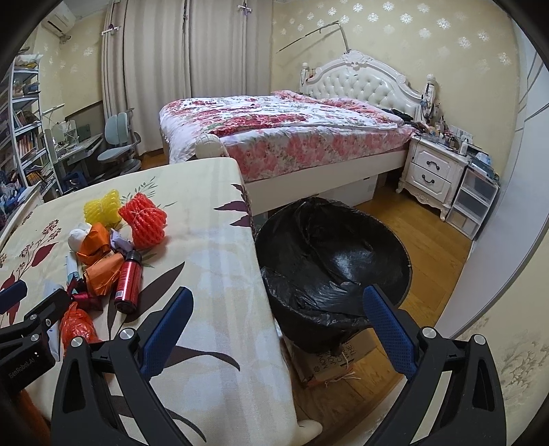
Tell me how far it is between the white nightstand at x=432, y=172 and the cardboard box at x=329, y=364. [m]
1.64 m

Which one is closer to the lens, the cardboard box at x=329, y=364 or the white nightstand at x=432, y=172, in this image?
The cardboard box

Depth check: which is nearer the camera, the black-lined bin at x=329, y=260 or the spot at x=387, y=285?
The spot at x=387, y=285

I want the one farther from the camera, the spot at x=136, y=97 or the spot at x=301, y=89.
The spot at x=301, y=89

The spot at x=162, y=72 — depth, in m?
1.84 m

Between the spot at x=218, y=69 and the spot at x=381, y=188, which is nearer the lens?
The spot at x=381, y=188

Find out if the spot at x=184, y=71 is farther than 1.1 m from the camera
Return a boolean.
True

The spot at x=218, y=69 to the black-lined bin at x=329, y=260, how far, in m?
3.10 m

